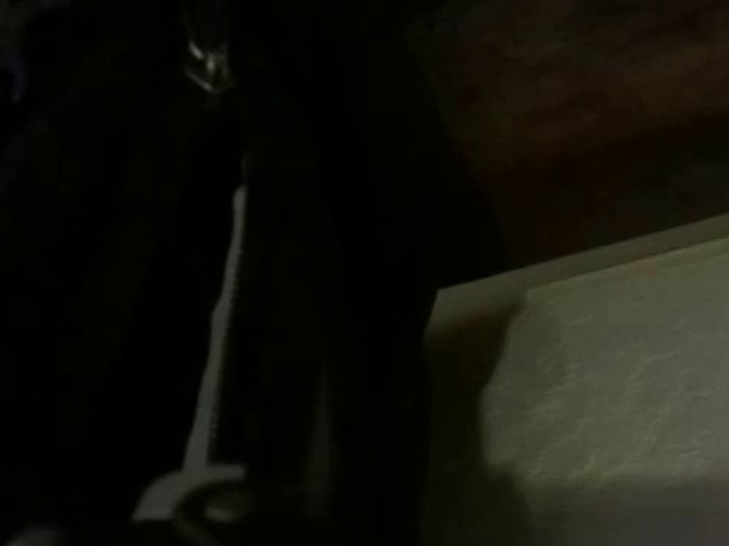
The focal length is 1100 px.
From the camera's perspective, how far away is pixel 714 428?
336 millimetres

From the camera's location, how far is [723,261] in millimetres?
384

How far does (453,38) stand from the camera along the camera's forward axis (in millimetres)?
373

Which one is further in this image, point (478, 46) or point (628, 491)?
point (478, 46)

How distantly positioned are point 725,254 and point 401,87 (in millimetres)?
130

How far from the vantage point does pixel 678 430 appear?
1.124ft

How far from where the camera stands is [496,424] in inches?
15.27

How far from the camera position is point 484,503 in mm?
365

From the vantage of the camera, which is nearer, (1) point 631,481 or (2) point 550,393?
(1) point 631,481

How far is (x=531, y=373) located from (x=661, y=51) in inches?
4.82

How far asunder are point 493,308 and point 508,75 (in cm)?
10.0

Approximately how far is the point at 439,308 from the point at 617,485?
12.5cm

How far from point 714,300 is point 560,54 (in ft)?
0.329

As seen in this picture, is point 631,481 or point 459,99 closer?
point 631,481

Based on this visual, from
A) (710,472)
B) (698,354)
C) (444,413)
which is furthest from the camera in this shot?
(444,413)

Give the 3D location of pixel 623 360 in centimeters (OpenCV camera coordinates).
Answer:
(9.1, 3.1, 37.8)

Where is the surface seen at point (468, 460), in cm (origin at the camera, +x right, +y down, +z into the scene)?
(3.7, 6.7, 38.4)

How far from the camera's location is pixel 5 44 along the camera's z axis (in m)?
0.218

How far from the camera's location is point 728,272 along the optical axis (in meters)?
0.380

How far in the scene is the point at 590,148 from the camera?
0.382 m

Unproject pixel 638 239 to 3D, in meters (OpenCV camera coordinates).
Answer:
(0.101, -0.012, 0.398)

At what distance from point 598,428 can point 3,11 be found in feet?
0.747

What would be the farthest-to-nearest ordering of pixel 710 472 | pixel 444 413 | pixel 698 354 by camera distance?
pixel 444 413 > pixel 698 354 > pixel 710 472
